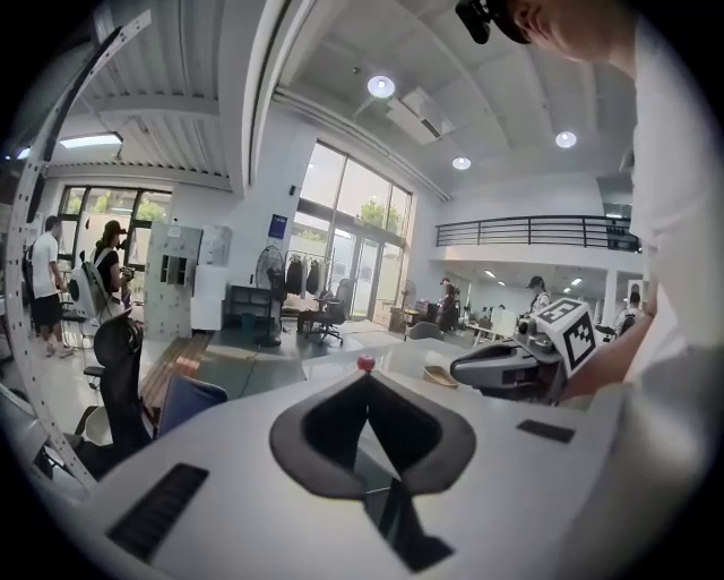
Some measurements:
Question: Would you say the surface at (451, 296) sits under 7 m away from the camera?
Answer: yes

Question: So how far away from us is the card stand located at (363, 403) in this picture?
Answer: no card stand visible

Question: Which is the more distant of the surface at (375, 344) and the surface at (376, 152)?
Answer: the surface at (376, 152)

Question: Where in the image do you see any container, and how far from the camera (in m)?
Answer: (440, 374), 0.74 m

